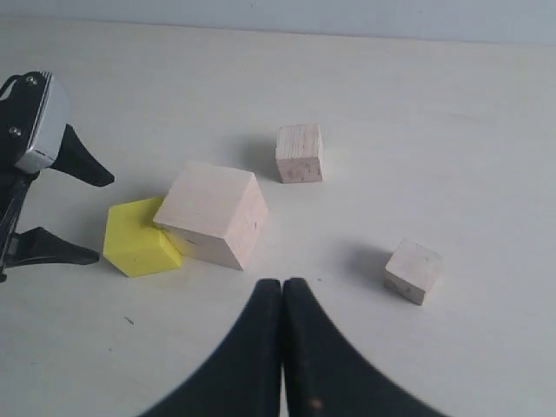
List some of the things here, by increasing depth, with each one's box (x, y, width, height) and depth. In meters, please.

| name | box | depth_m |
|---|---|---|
| small pale wooden block | [384, 239, 58, 66] | 0.387 |
| small pale wooden block | [155, 162, 113, 108] | 0.416 |
| yellow block | [103, 197, 79, 80] | 0.438 |
| small pale wooden block | [275, 124, 48, 59] | 0.478 |

